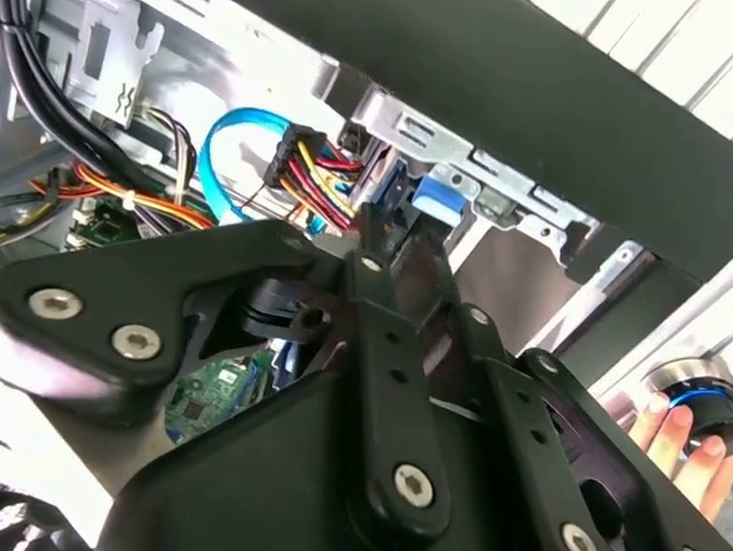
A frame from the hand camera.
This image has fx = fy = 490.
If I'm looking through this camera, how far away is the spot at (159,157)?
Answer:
31.8 centimeters.
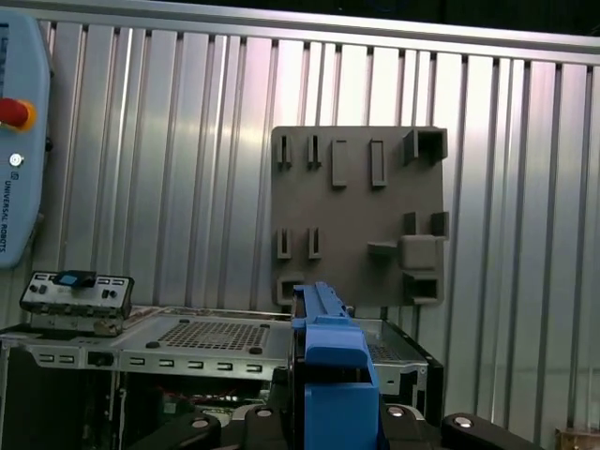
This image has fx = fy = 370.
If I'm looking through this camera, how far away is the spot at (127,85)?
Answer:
45.3 centimeters.
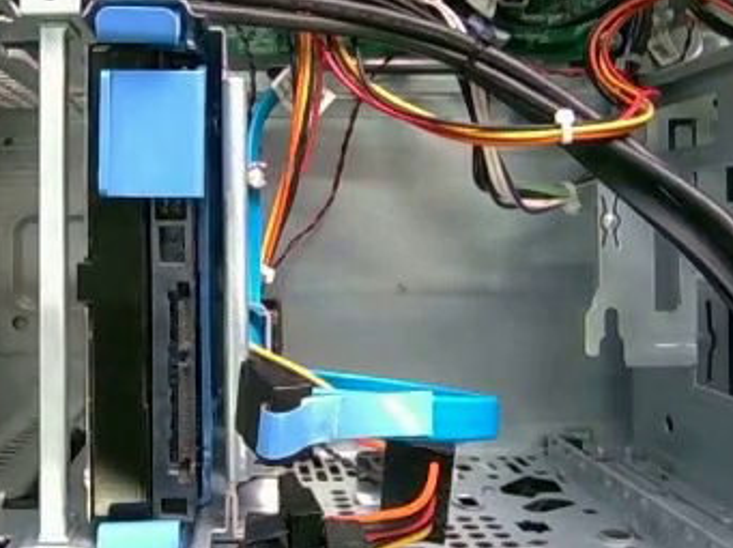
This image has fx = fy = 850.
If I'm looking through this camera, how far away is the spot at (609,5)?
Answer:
31.2 centimeters.
